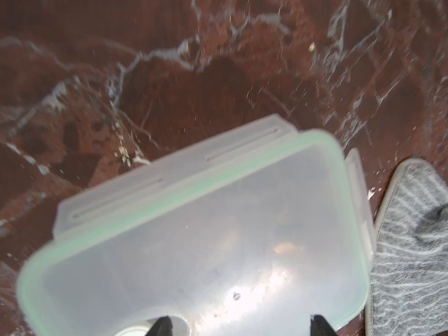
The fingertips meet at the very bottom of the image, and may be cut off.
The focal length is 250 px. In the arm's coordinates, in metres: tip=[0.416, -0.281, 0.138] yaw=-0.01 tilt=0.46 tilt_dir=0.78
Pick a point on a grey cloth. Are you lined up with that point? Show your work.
Grey cloth: at (447, 253)
Going straight down, the gripper lands at: (210, 264)
Offset right in the image ~ 0.290 m
Offset up in the image ~ -0.051 m, after correcting for the viewing angle (in raw pixels, the point is above the landing spot)
Image right, in the arm's axes = (cos(yaw), sin(yaw)) = (cos(-0.01), sin(-0.01)) = (1.000, -0.010)
Image up, in the arm's axes = (-sin(yaw), cos(yaw)) = (0.010, 1.000)
Move = offset right * image right + offset up * image up = 0.290 * (1.000, -0.010) + (-0.051) * (0.010, 1.000) = (0.289, -0.054) m
Target = tip + move = (0.416, -0.281) + (0.289, -0.054) = (0.705, -0.335) m
Length of the move = sqrt(0.289**2 + (-0.054)**2) = 0.294 m
Lined up (within 0.02 m)? 0.294 >= 0.02, so no
